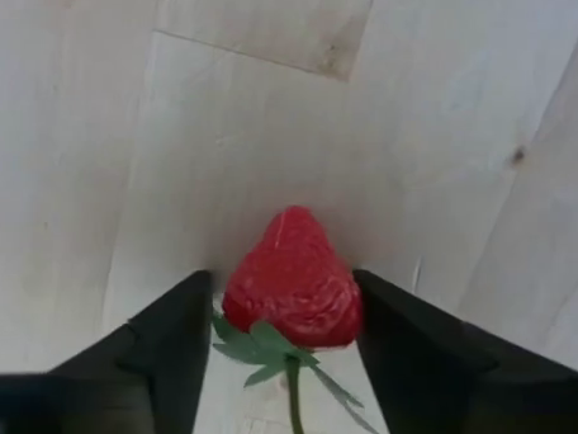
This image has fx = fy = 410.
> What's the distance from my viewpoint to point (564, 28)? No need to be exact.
Approximately 10 centimeters
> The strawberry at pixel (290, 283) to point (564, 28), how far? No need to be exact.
Approximately 8 centimeters
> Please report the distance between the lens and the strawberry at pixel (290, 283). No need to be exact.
Approximately 9 centimeters
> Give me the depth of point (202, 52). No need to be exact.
Approximately 9 centimeters
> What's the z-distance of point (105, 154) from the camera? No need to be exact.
Approximately 10 centimeters
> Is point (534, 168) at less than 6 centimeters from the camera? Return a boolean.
False
